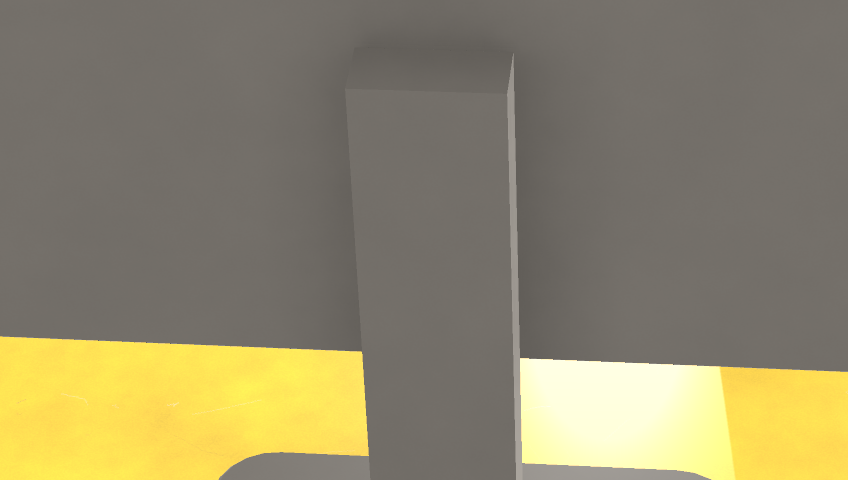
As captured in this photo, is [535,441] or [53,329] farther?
[535,441]

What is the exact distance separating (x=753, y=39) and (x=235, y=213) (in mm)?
202

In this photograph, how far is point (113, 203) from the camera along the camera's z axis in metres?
1.060

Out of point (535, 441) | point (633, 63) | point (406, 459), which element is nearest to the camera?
point (633, 63)

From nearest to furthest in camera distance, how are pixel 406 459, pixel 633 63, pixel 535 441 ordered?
pixel 633 63 → pixel 406 459 → pixel 535 441

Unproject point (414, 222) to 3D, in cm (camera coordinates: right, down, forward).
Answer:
(-0.3, -0.6, 101.7)

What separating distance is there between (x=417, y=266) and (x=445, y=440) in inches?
3.23

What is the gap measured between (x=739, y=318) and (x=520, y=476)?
110mm

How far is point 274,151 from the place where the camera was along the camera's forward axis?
1.038 m

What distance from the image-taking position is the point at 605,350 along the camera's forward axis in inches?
42.42

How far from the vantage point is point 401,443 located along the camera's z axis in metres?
1.081

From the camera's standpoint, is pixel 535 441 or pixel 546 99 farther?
pixel 535 441

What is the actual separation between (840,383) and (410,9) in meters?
0.372

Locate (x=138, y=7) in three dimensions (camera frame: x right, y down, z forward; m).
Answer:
(-0.099, -0.080, 1.006)

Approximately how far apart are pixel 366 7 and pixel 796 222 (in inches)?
6.78

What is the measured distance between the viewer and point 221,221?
1060 mm

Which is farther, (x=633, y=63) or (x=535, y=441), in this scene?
(x=535, y=441)

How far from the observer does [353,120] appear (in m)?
0.993

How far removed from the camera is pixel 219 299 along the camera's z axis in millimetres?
1083

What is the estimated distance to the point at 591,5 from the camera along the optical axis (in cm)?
98.5

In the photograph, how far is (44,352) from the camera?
4.329 ft

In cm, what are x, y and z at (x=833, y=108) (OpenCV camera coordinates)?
(14.1, -4.5, 100.0)

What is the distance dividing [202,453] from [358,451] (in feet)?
0.222
